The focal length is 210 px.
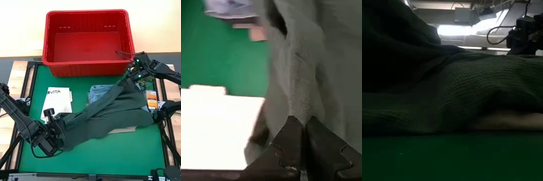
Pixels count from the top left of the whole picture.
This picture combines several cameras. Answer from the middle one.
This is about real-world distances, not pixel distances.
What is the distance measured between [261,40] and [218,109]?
0.136 metres

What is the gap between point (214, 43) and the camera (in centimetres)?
40.0

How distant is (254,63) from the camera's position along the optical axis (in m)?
0.360

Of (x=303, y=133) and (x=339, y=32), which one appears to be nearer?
(x=303, y=133)

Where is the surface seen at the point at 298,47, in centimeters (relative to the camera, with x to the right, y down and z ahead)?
(1.6, -2.5, 12.7)

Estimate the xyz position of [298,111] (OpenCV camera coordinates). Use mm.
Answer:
(14, 11, 110)

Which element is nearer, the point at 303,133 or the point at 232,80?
the point at 303,133

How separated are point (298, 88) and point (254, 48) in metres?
0.263

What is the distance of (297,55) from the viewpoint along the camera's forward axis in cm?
12.6

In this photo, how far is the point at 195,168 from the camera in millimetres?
339

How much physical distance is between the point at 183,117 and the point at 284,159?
341mm

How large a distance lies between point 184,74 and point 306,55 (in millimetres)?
342

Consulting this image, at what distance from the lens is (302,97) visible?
0.114m

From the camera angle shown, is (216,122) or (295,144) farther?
(216,122)

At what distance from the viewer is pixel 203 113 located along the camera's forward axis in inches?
14.05

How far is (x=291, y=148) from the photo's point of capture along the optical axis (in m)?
0.069

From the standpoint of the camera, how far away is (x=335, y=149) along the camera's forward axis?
0.067 metres

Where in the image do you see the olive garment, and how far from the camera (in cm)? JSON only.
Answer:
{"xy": [358, 67], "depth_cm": 25.4}
